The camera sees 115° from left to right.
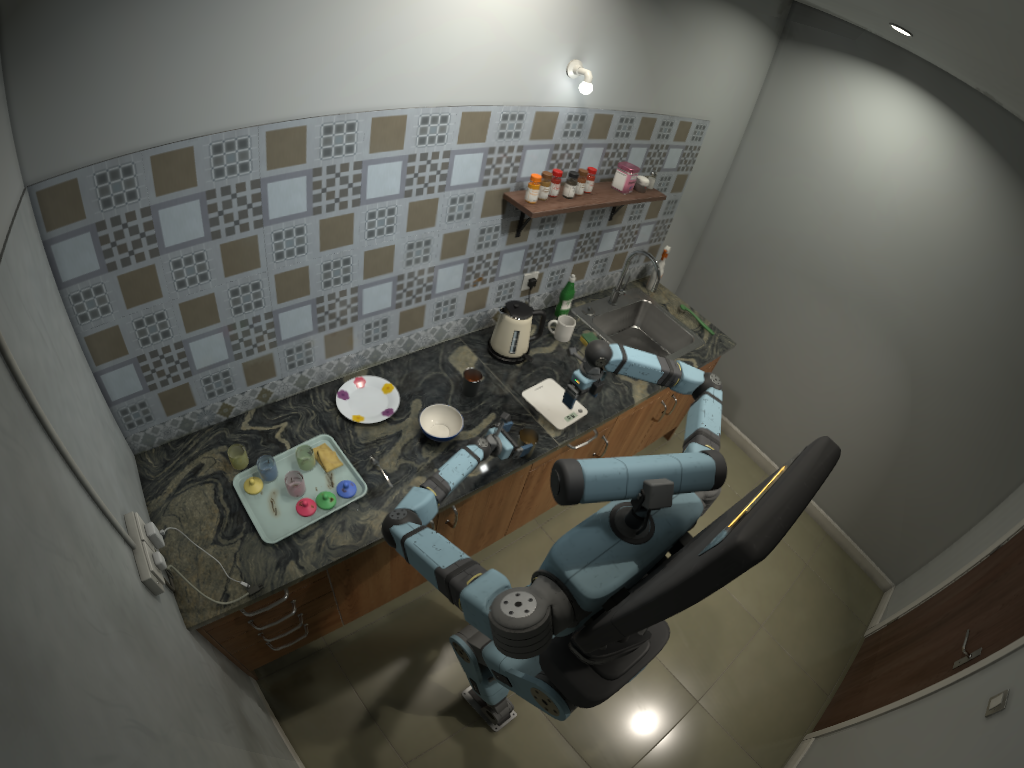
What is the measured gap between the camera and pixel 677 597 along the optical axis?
2.077 ft

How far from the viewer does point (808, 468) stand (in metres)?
0.687

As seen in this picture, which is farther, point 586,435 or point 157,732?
point 586,435

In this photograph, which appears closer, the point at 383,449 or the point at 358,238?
the point at 358,238

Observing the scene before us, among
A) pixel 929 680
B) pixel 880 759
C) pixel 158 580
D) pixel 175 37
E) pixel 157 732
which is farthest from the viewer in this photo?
pixel 929 680

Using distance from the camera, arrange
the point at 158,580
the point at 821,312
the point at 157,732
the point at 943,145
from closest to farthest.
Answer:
the point at 157,732 → the point at 158,580 → the point at 943,145 → the point at 821,312

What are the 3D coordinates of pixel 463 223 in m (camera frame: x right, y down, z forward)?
(-0.170, -0.561, 1.712)

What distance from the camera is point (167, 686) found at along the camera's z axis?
67.9 centimetres

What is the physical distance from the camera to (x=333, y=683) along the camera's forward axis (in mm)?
1765

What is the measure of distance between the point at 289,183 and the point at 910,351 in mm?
2879

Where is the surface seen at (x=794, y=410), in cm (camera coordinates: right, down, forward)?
(175.1, 16.4, 281.8)

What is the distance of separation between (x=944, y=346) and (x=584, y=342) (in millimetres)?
1922

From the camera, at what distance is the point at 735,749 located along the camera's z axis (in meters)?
1.789

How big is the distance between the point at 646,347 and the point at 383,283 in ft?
4.937

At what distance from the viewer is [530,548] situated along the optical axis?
2.431 m

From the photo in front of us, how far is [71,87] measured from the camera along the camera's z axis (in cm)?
65.7

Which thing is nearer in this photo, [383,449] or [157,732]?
[157,732]

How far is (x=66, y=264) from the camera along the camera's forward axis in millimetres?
889

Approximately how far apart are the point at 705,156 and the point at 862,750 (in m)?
2.922

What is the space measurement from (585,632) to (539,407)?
107.3 centimetres

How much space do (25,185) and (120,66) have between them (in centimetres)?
34.6

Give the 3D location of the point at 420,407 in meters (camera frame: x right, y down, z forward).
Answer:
(-0.329, 0.084, 1.805)

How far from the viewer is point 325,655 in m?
1.843
